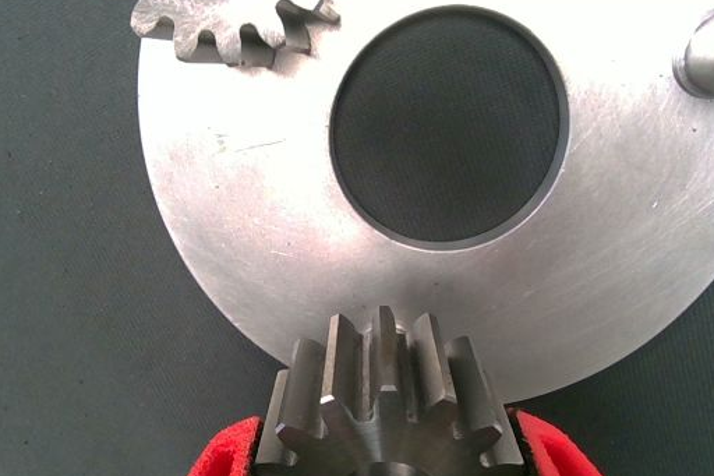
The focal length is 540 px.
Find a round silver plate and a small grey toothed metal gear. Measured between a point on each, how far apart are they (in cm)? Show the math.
Round silver plate: pixel (657, 186), depth ≈ 11.2 cm
Small grey toothed metal gear: pixel (388, 455), depth ≈ 8.0 cm
Gap in the image plane ≈ 7.6 cm
Depth gap = 11.2 − 8.0 = 3.2 cm
Straight-line distance = √(gap in the image plane² + depth gap²) = √(7.6² + 3.2²) = 8.2 cm
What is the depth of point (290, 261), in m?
0.127
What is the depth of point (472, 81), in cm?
11.3
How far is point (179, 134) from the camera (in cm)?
11.8
